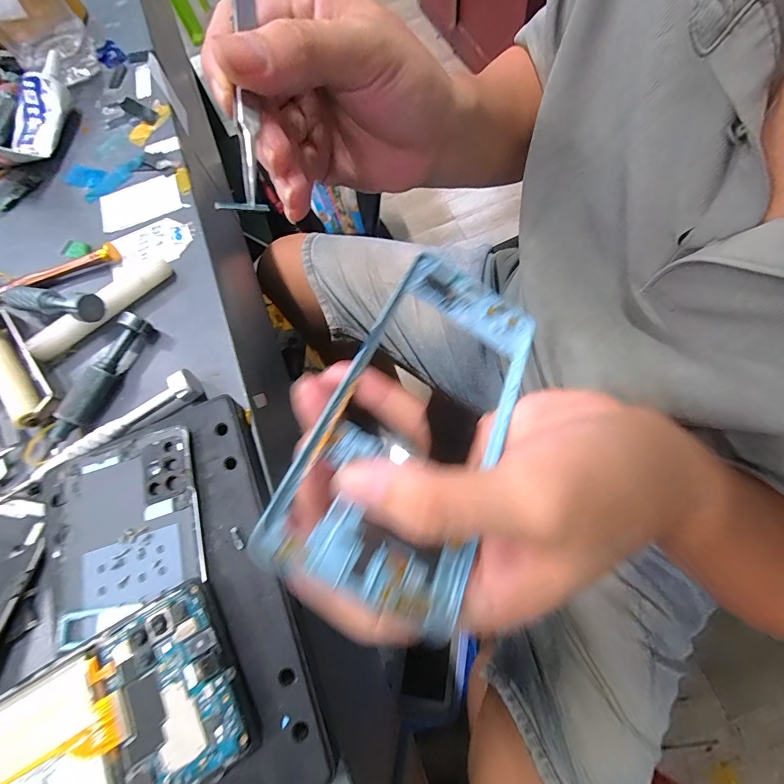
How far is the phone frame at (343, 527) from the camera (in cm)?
16.3
